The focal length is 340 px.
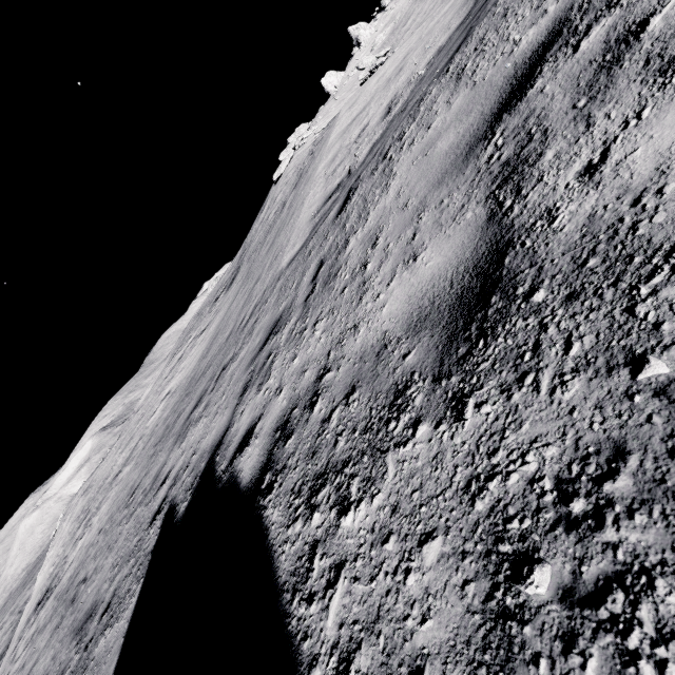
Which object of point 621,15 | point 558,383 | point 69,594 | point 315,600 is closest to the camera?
point 558,383

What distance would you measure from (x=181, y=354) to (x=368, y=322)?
22788 millimetres

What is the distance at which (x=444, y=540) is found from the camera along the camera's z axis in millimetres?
1126

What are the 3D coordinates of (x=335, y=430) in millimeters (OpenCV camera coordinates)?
(-10, 587, 2123)

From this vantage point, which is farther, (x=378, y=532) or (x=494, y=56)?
(x=494, y=56)

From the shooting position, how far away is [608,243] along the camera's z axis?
1.20 metres

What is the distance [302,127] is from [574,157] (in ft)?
118

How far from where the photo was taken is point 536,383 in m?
1.15

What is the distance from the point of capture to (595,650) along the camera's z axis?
708 mm

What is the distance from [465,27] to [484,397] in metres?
6.28

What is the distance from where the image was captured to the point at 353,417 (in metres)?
2.03

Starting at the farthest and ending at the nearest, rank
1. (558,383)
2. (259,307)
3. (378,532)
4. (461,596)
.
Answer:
(259,307) → (378,532) → (558,383) → (461,596)

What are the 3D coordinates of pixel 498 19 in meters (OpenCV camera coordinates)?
(1.51, -2.98, 3.17)

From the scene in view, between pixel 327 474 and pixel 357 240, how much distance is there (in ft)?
8.30

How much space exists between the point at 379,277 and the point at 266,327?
3.41m

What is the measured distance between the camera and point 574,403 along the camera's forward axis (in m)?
1.01

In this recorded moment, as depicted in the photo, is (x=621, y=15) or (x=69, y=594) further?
(x=69, y=594)

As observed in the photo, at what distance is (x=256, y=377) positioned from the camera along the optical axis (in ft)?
15.1

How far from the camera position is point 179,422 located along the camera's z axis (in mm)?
9242

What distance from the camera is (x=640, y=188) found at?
3.95 ft

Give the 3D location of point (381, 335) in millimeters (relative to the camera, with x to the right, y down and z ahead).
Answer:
(295, -11, 2271)

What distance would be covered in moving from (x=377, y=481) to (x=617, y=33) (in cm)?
250

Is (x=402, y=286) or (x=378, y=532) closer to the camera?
(x=378, y=532)
